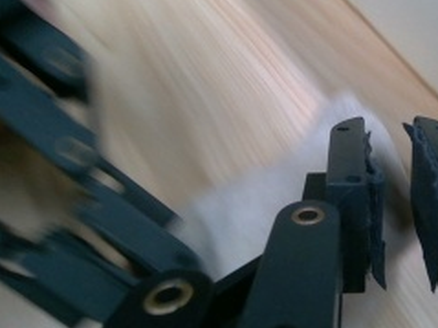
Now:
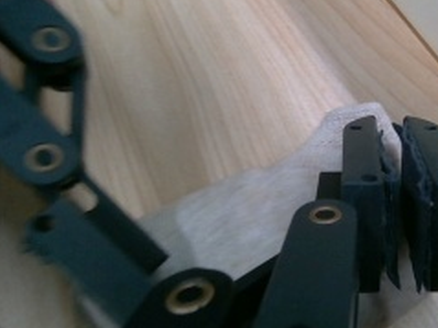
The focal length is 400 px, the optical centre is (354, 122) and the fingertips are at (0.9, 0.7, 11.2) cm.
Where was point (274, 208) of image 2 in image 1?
[273, 204]
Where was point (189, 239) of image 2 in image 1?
[210, 227]
